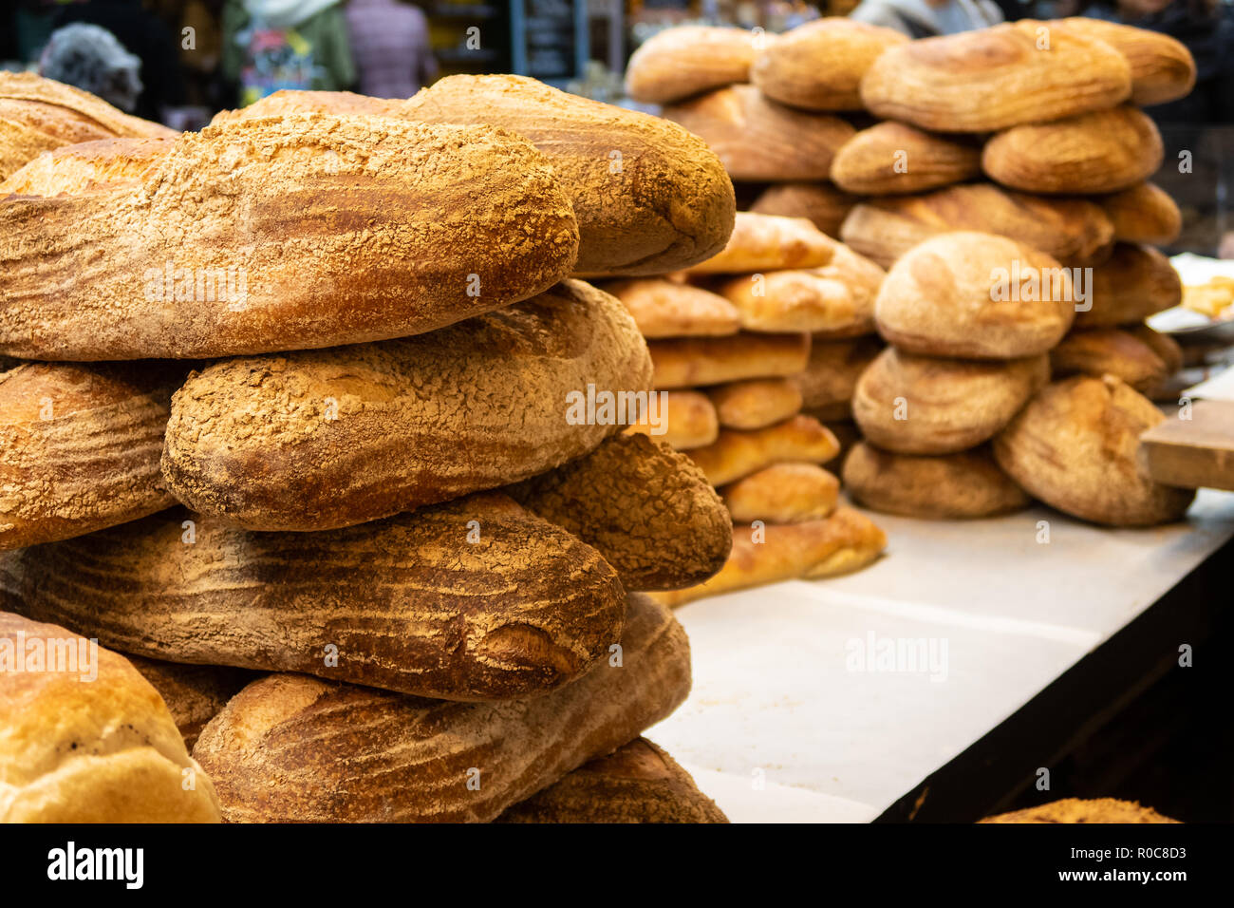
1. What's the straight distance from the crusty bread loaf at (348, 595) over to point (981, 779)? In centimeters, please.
Straight line: 52.1 cm.
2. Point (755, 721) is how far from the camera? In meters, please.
That's 1.406 m.
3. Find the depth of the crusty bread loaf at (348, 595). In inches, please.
Maybe 40.0 in.
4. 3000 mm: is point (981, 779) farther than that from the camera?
No
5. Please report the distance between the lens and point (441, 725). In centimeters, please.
Estimated at 103.6 cm.
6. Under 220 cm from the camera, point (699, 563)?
Yes
